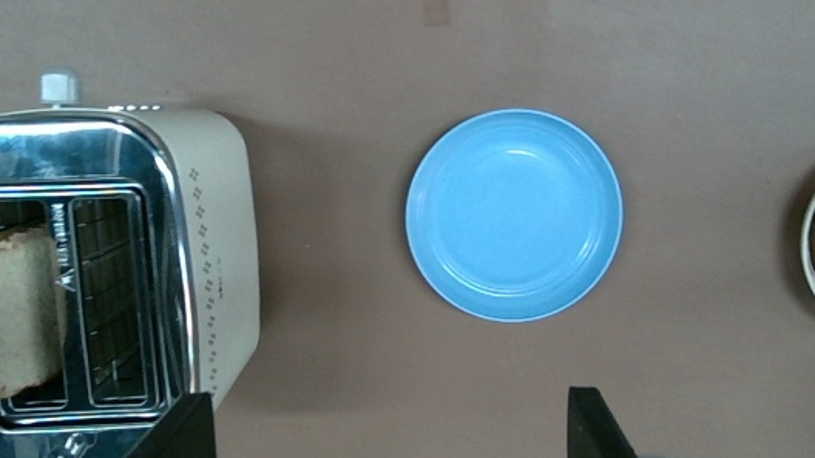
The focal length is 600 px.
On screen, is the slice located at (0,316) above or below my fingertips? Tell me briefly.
In the image, the slice located at (0,316) is above the fingertips.
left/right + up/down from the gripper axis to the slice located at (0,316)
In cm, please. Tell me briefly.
Move 25.2 cm left and 3.9 cm down.
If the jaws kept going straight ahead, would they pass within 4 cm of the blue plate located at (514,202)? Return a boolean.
False
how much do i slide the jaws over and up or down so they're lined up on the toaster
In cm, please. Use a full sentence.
In its own frame, the gripper should go toward the toaster by 17.6 cm left and 3.8 cm up.
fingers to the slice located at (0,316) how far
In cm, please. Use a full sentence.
Distance from the claw tips to the slice located at (0,316) is estimated at 31.9 cm.
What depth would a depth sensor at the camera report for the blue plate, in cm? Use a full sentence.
The estimated depth of the blue plate from the camera is 56.1 cm.
